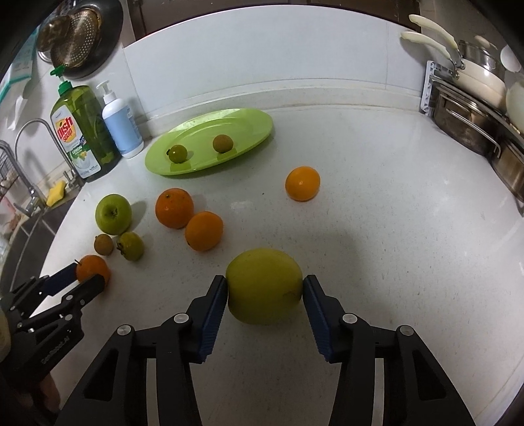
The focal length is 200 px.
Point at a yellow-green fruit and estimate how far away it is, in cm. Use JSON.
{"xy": [264, 278], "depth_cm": 10.7}
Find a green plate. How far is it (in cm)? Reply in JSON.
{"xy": [248, 127], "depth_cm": 31.2}
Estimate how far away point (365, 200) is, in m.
0.193
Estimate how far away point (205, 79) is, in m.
0.330
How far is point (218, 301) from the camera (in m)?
0.095
